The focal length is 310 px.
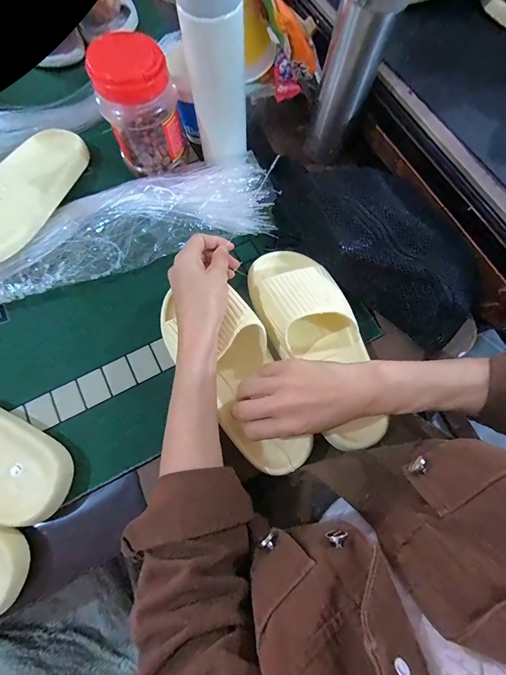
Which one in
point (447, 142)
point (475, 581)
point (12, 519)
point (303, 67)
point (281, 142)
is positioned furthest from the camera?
point (281, 142)

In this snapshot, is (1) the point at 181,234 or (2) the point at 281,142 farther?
(2) the point at 281,142

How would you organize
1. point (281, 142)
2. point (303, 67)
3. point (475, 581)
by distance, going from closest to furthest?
point (475, 581)
point (303, 67)
point (281, 142)

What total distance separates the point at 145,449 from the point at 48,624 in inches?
10.69

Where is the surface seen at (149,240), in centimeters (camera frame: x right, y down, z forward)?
(-13.7, -12.9, 41.4)

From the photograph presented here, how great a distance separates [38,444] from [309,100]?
1.833ft

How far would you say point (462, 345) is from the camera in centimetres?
42.5

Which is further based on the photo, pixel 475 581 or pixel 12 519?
pixel 12 519

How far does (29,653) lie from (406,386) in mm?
518

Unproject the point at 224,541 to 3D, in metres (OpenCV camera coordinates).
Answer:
(-0.023, 0.168, 0.257)

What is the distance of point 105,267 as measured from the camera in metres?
0.403

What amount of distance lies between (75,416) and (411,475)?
13.70 inches

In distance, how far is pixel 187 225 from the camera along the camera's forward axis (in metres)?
0.413

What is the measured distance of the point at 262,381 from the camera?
0.999 feet

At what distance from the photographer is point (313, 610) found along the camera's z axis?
7.36 inches

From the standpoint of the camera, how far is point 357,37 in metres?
0.333

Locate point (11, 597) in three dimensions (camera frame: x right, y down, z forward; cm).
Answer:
(-22.6, 24.4, 29.3)

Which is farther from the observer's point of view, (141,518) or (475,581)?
(141,518)

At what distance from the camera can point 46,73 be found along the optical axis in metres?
0.516

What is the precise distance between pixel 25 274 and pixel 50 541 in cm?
30.4

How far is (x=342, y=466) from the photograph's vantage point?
31.8cm

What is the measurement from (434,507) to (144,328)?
342 millimetres

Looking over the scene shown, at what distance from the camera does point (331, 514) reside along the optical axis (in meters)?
0.311
